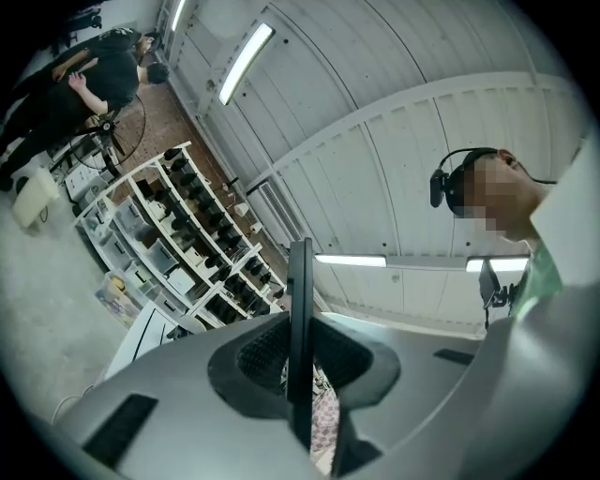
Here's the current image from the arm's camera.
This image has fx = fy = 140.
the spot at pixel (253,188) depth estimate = 291.5 cm.
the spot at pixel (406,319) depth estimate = 288.7 cm.
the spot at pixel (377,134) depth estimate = 127.7 cm.
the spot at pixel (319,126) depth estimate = 157.3 cm.
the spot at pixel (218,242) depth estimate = 219.7 cm.
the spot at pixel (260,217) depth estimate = 328.7 cm.
